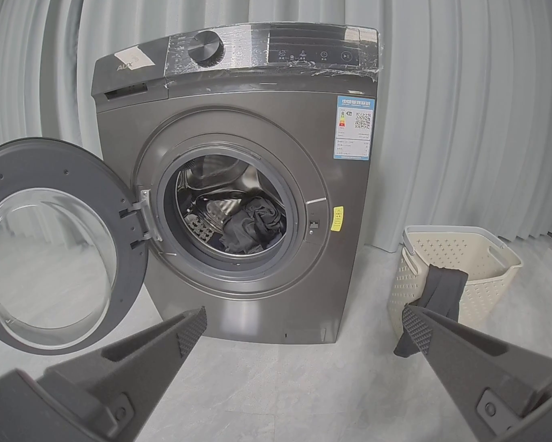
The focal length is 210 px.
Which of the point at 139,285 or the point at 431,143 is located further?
the point at 431,143

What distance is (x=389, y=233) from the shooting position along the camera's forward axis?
100.7 cm

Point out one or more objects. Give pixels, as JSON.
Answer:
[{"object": "door", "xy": [46, 246]}]

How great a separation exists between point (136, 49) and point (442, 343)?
0.566 metres

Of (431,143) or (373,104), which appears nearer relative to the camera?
(373,104)

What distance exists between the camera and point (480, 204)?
870 millimetres

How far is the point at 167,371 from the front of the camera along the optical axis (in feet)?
0.234

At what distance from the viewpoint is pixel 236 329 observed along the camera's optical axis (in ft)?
2.034

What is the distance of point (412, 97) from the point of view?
0.694 m

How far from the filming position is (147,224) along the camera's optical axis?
48.3cm

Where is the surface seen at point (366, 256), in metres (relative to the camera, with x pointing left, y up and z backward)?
(-0.474, -0.197, -1.045)

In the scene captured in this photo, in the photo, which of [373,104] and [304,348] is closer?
[373,104]

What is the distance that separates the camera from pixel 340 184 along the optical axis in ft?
1.234

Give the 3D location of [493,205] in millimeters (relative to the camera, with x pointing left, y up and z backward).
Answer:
(-1360, 71, -898)

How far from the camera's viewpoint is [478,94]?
61.2cm

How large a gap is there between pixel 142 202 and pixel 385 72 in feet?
3.250

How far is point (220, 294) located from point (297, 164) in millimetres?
399

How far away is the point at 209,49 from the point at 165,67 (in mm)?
95
